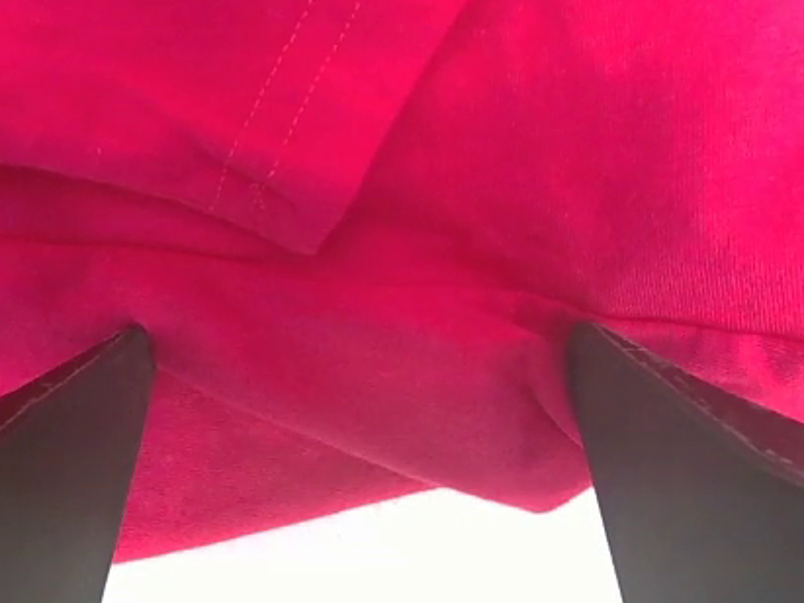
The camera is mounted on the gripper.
What's the depth of the stitched sleeve hem seen at (323, 30) in this frame?
134 millimetres.
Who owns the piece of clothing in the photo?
The photo can't show that.
How much left-right adjustment before the fingers are lined up with the stitched sleeve hem seen at (323, 30)?
Left: 6 millimetres.
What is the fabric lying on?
A white surface.
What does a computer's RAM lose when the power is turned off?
The data stored in it.
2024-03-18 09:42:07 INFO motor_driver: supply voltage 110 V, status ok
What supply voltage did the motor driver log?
110 V
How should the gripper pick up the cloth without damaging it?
Pinch a fold gently, then lift slowly.
